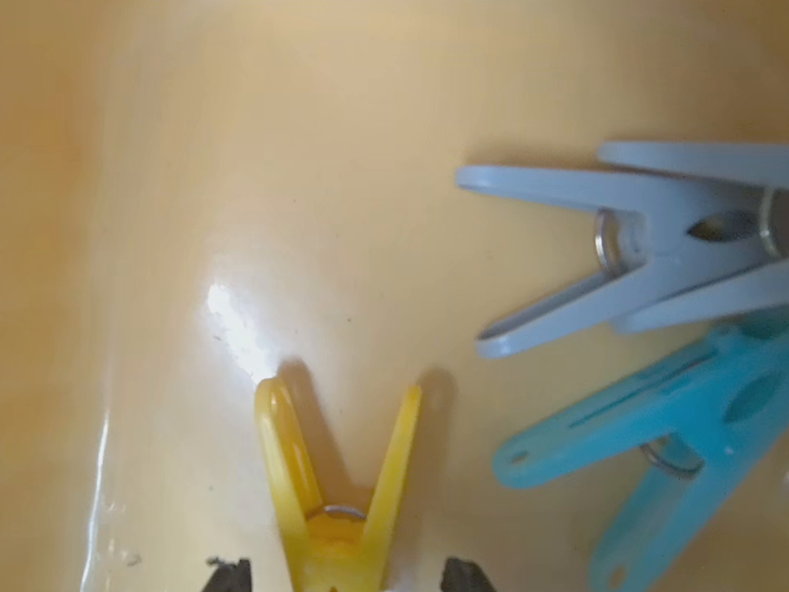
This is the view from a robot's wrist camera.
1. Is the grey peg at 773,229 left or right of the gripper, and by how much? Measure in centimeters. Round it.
Right: 6 cm
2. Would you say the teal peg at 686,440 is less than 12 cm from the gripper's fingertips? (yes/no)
Yes
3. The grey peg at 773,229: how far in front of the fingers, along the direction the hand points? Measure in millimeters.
15 mm
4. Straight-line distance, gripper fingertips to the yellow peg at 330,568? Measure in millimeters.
7 mm
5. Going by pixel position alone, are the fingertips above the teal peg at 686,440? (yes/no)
No
